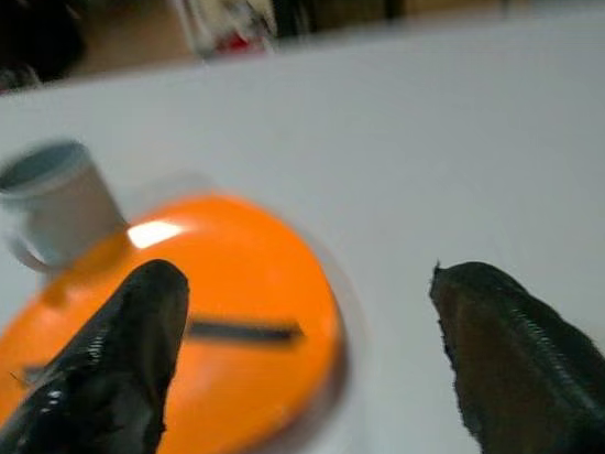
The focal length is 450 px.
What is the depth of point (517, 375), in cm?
6.8
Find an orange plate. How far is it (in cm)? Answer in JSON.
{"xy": [227, 408], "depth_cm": 23.6}
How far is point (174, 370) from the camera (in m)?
0.092
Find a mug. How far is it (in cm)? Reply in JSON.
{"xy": [55, 195], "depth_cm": 32.3}
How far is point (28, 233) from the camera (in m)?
0.327
